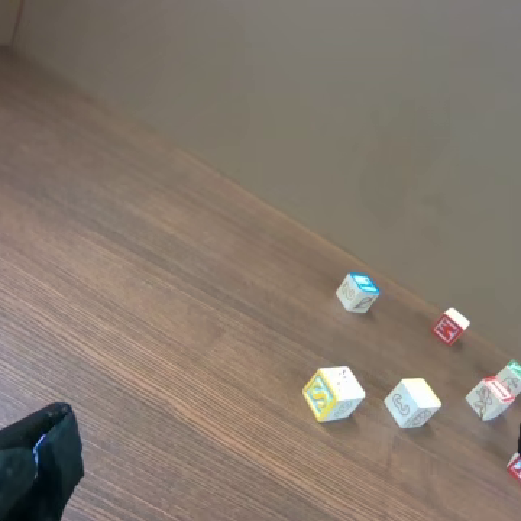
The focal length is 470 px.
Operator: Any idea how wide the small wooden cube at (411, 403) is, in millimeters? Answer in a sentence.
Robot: The breadth of the small wooden cube at (411, 403) is about 39 mm.
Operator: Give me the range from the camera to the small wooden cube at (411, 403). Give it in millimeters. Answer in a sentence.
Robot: In camera coordinates, the small wooden cube at (411, 403) has a depth of 385 mm.
